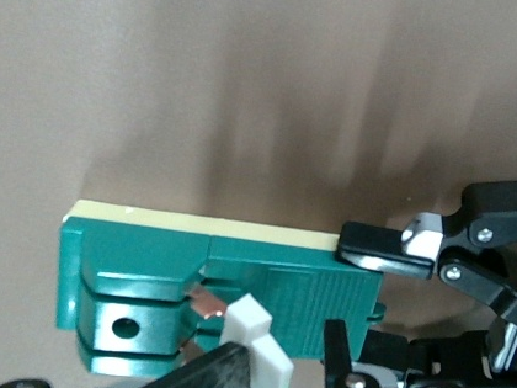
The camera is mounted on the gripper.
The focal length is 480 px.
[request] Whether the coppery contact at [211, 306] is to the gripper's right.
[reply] No
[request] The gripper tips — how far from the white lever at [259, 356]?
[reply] 2.2 centimetres
